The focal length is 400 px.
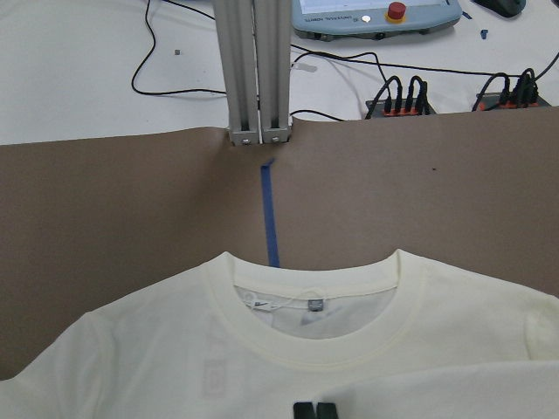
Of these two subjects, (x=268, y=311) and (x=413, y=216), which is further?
(x=413, y=216)

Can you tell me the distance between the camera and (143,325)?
35.6 centimetres

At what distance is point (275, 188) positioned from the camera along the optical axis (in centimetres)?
43.1

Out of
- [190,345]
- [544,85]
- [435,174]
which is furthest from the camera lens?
[544,85]

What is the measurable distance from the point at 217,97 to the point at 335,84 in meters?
0.193

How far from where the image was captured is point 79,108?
0.630 meters

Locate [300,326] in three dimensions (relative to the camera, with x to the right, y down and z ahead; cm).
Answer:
(1.7, 10.4, 35.6)

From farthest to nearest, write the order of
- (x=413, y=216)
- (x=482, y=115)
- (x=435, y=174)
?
1. (x=482, y=115)
2. (x=435, y=174)
3. (x=413, y=216)

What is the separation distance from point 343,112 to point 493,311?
370 millimetres

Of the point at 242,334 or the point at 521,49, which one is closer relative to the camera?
the point at 242,334

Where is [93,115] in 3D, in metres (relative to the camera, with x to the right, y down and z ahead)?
(-0.289, -0.143, 0.623)

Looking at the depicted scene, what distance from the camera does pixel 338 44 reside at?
27.81 inches

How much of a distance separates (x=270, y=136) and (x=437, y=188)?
189 millimetres

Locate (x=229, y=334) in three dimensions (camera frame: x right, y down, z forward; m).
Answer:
(-0.045, 0.110, 0.352)

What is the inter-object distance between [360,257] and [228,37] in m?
0.233

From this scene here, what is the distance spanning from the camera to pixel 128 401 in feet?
1.061

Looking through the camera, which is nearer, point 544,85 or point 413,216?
point 413,216

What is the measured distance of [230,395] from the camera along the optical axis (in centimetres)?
32.6

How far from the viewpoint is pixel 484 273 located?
0.384m

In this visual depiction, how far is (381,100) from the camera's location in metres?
0.620

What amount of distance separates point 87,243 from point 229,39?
23.7 centimetres

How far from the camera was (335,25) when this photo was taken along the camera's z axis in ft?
2.259

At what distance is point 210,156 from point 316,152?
0.392 ft
